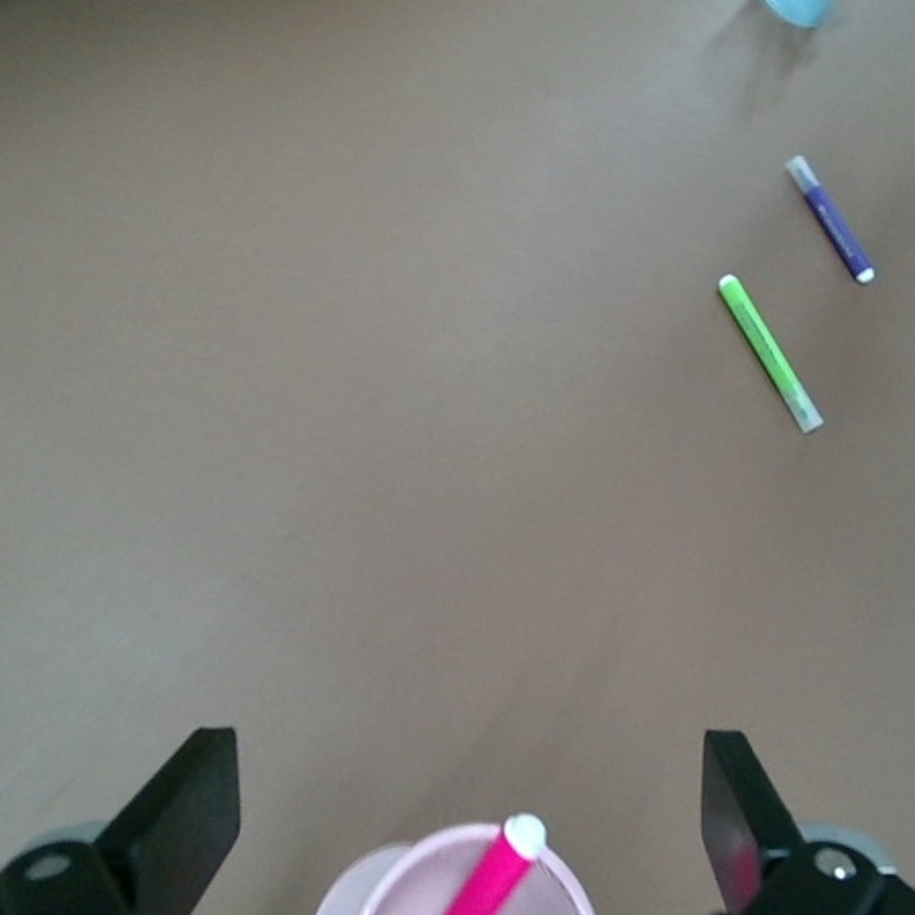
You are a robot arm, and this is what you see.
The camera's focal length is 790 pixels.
The planar move that aligns the end effector with the pink marker is 0.006 metres right and 0.078 metres down.
Depth-wise, along the approach, the pink marker lies in front of the fingers by 0.082 metres.
